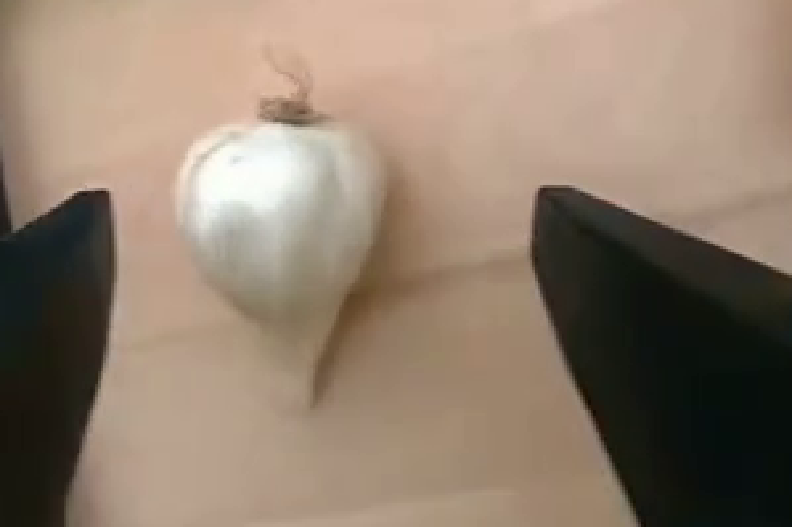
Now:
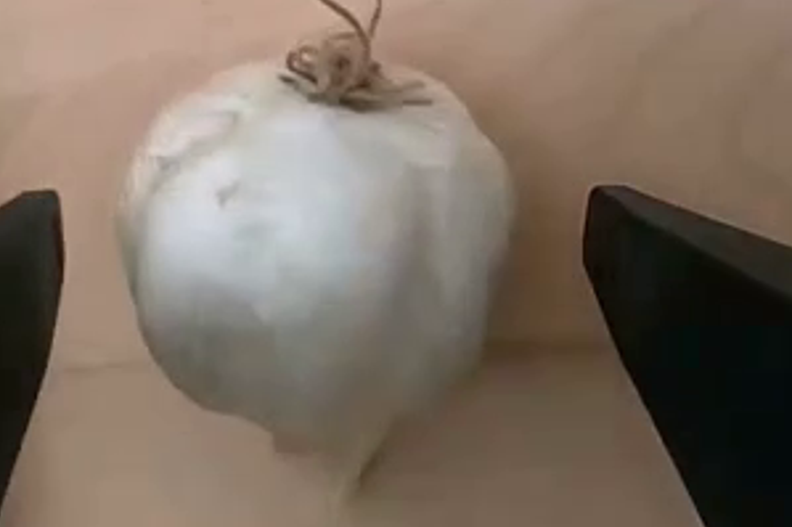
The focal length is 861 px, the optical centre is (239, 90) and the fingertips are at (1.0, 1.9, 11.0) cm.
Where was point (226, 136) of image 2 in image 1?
[231, 141]
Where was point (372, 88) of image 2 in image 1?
[307, 114]
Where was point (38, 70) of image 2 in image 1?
[99, 150]
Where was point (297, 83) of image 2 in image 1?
[265, 115]
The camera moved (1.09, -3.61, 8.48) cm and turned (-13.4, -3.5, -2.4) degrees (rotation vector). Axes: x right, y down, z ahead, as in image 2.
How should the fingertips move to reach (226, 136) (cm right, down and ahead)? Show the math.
Match in image 1: (231, 141)
Lens distortion: small
Without the rotation = (231, 141) rotated by (13.4, 3.5, 2.4) degrees = (286, -61)
Shift in y = -61 - 136 = -197 px
Pixels from centre = -61 - 90 = -151 px
Depth = (focal length * move down - pixels from centre * move ahead) / shift = (861 * (-3.61) - (-151) * 8.48) / (-197) = (-3108.21 - (-1280.48)) / (-197) = -1827.73 / (-197) = 9.3 cm
Right of the camera = (x - centre x) * depth / focal length = (226 - 239) * 9.3 / 861 = -0.1 cm
Down from the camera = (y - centre y) * depth / focal length = (136 - 90) * 9.3 / 861 = 0.5 cm
From the fingertips = (right, down, depth) - fingertips = (-0.1, 0.5, 9.3) - (1.0, 1.9, 11.0) = (-1.1, -1.4, -1.7) cm
Between the fingers? no
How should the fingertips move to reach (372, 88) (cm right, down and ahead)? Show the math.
Match in image 1: (307, 114)
Lens distortion: small
Without the rotation = (307, 114) rotated by (13.4, 3.5, 2.4) degrees = (366, -86)
Shift in y = -86 - 88 = -174 px
Pixels from centre = -86 - 90 = -176 px
Depth = (focal length * move down - pixels from centre * move ahead) / shift = (861 * (-3.61) - (-176) * 8.48) / (-174) = (-3108.21 - (-1492.48)) / (-174) = -1615.73 / (-174) = 9.3 cm
Right of the camera = (x - centre x) * depth / focal length = (372 - 239) * 9.3 / 861 = 1.4 cm
Down from the camera = (y - centre y) * depth / focal length = (88 - 90) * 9.3 / 861 = 0.0 cm
From the fingertips = (right, down, depth) - fingertips = (1.4, 0.0, 9.3) - (1.0, 1.9, 11.0) = (0.4, -1.9, -1.7) cm
Between the fingers? no
